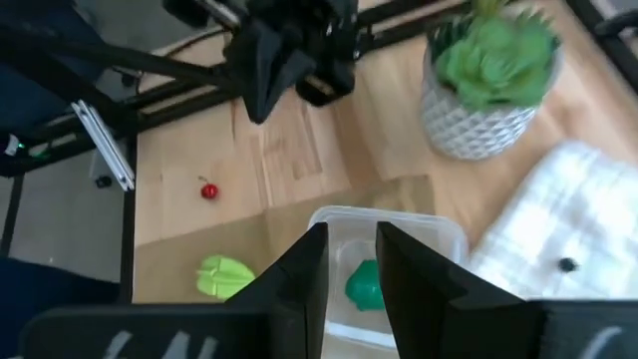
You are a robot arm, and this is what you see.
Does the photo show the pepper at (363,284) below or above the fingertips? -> Below
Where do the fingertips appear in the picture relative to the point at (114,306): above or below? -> Above
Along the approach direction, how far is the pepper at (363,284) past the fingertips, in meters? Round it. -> About 0.19 meters
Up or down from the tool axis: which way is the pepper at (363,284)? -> Down
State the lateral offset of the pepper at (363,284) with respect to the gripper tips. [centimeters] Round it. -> 3 centimeters to the right
